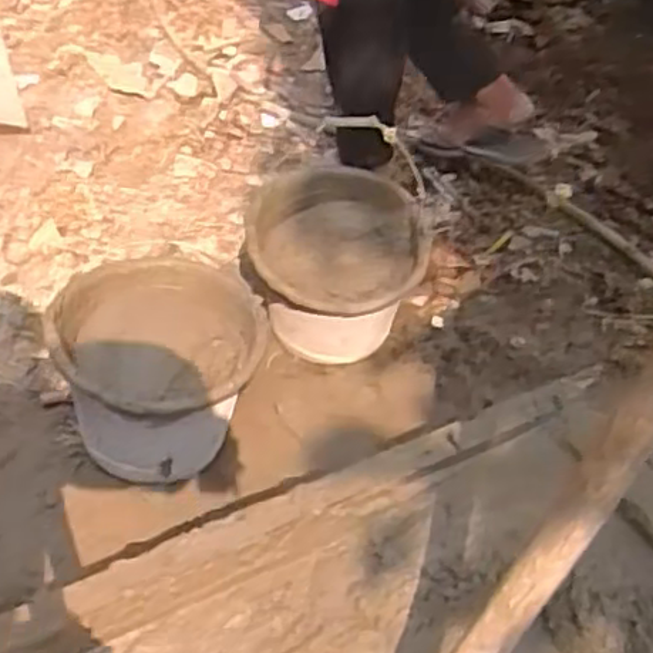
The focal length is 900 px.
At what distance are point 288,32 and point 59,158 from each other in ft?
2.129

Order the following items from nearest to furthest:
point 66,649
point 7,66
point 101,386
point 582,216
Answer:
1. point 66,649
2. point 101,386
3. point 582,216
4. point 7,66

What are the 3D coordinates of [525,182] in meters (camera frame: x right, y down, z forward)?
(0.369, -0.267, 1.666)

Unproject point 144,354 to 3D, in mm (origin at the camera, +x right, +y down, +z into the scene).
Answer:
(-219, 34, 1081)

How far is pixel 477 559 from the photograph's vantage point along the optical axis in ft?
3.429

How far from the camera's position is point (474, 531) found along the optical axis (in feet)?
3.500

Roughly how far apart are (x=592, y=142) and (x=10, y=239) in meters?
1.110

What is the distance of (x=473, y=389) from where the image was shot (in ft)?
4.445

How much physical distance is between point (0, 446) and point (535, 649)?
72.9cm

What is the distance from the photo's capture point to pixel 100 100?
175.7 centimetres

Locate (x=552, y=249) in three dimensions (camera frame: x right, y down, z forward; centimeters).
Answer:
(39.4, -13.4, 157.0)

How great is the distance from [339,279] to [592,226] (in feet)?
1.940

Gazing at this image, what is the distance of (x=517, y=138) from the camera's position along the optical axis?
160.9 cm

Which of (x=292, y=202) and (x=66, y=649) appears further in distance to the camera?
(x=292, y=202)

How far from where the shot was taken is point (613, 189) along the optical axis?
1.704m

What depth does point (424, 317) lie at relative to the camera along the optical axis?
1.459 m

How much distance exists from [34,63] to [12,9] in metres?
0.223

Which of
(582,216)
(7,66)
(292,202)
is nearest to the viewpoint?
(292,202)

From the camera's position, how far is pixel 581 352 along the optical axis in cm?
143.4

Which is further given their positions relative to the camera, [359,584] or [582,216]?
[582,216]

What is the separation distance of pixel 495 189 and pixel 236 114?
526 millimetres

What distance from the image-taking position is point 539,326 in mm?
1462

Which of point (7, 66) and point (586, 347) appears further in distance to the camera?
point (7, 66)
